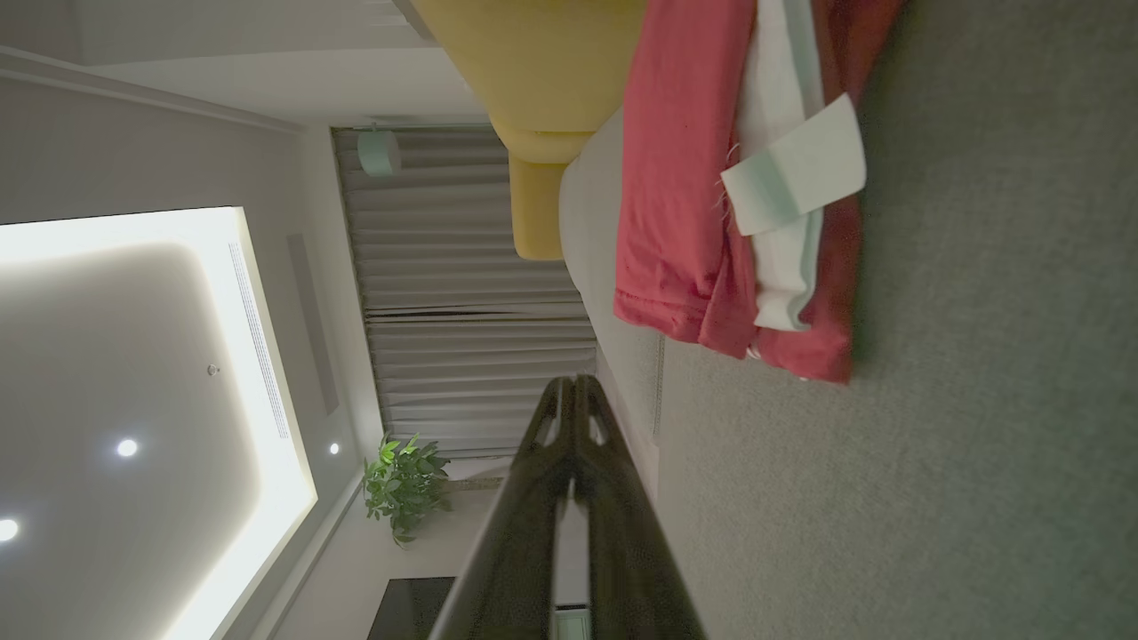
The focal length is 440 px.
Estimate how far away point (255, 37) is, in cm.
147.9
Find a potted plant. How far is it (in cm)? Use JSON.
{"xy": [404, 476], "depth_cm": 334.3}
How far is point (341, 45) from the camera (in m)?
1.504
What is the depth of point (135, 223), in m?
2.115
